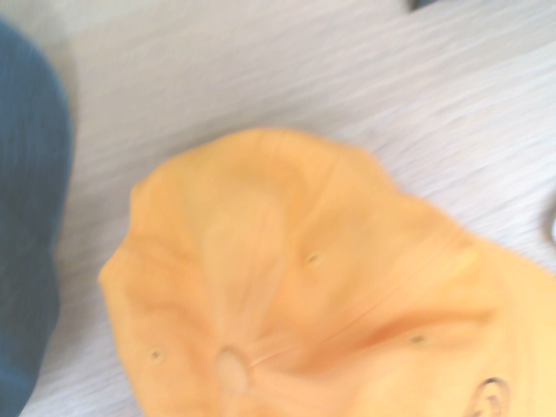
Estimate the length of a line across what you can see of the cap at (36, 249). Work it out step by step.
Real span ≈ 16.3 cm
Edge pixels: (36, 49), (36, 380)
Span in the image = 380 − 49 = 331 px
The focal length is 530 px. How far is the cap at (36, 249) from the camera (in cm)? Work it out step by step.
Depth = focal length × real span ÷ span in the image = 530 × 16.3 ÷ 331 = 26.1 cm
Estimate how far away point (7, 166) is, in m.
0.267
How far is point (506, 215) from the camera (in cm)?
28.7
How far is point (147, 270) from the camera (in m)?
0.229
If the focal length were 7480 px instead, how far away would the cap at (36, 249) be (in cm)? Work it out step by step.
Depth = focal length × real span ÷ span in the image = 7480 × 16.3 ÷ 331 = 368.4 cm
